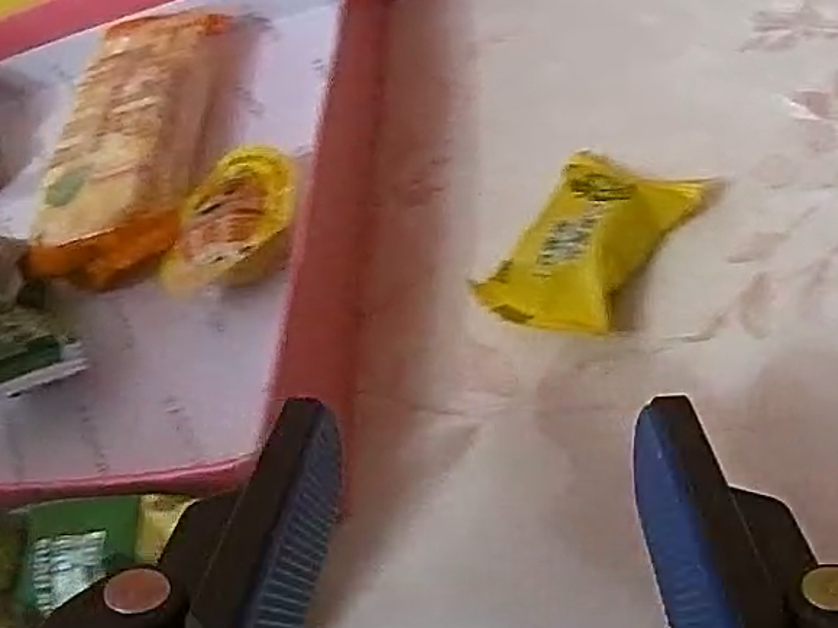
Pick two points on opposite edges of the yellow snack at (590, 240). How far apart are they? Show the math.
True span ≈ 3.6 cm
Edges: (528, 324), (638, 175)
Apparent span = sqrt((638 - 528)^2 + (324 - 175)^2) = 185 px
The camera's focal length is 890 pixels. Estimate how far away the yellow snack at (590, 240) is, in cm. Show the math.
Distance = focal length * true span / apparent span = 890 * 3.6 / 185 = 17.3 cm
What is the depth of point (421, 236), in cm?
20.0
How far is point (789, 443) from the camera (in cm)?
14.4
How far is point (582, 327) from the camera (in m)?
0.164
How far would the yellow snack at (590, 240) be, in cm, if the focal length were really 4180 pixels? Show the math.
Distance = focal length * true span / apparent span = 4180 * 3.6 / 185 = 81.3 cm
